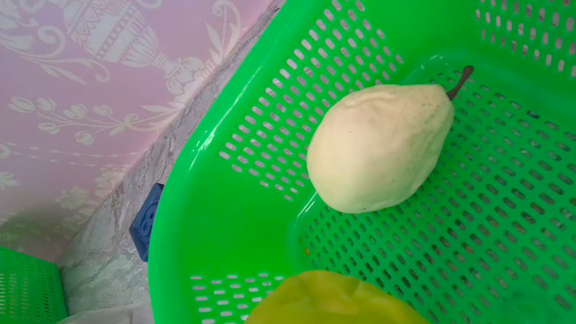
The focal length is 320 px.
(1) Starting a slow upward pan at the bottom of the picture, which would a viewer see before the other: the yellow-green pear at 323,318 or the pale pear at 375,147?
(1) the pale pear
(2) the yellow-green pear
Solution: 2
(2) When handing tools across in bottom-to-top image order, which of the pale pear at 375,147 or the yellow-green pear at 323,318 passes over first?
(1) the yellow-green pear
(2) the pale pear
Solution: 1
